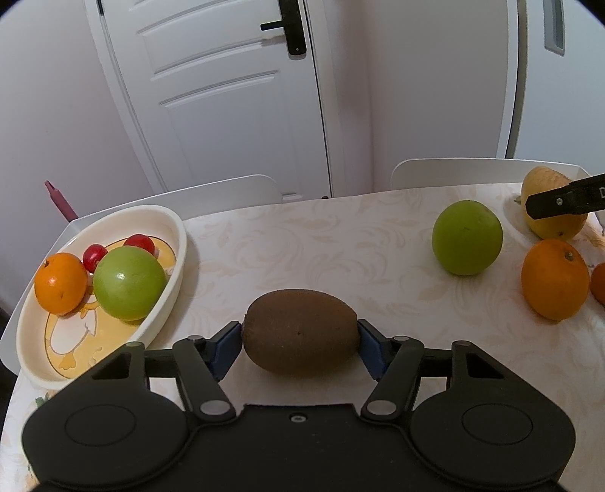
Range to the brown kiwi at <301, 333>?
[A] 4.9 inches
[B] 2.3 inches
[A] 4.9 inches
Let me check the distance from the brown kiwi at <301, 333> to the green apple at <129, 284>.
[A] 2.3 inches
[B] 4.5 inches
[B] 4.5 inches
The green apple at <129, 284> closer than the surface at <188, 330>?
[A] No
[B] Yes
[B] Yes
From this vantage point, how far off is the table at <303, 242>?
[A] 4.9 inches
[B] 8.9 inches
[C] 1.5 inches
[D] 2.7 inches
[B] 8.9 inches
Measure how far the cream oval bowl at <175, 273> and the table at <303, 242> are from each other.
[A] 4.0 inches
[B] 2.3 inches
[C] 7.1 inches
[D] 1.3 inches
[A] 4.0 inches
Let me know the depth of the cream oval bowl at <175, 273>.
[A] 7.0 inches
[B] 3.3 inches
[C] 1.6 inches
[A] 7.0 inches
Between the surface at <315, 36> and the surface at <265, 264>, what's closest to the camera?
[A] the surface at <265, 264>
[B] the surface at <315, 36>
[A] the surface at <265, 264>
